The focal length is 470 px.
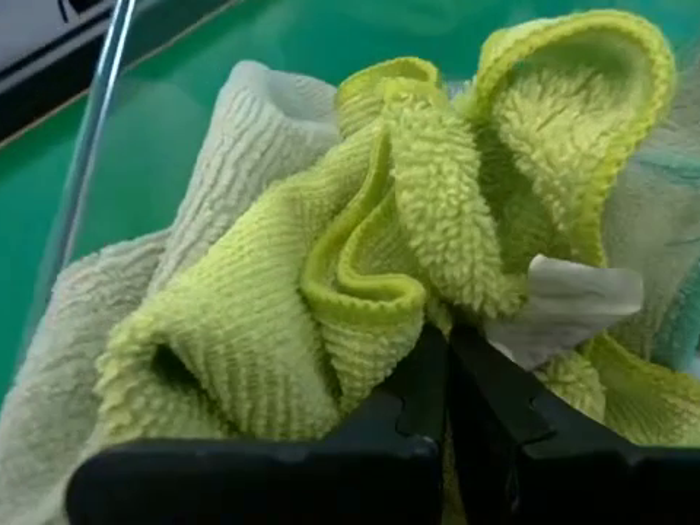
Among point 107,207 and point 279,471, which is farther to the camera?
point 107,207

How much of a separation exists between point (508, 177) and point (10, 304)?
0.207 meters

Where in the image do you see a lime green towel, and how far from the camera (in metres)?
[398, 248], 0.100 metres

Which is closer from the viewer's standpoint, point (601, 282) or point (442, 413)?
point (442, 413)

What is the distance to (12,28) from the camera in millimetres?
274

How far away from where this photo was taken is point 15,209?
0.226 meters

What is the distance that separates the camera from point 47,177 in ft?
0.760

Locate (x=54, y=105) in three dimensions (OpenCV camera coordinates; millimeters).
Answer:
(-144, -77, 242)

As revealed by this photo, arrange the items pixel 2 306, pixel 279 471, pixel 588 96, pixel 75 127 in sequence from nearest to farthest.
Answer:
pixel 279 471
pixel 588 96
pixel 2 306
pixel 75 127

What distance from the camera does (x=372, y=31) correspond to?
0.239m

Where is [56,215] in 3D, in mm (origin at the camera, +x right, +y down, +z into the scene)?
(-130, -21, 220)

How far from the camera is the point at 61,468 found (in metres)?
0.109

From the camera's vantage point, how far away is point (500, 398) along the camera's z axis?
0.222 feet

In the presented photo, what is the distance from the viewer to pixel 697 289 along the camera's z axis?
0.095 m

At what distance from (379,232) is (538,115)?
40mm

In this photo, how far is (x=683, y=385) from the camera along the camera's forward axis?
100 millimetres

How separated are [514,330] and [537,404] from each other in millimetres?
34
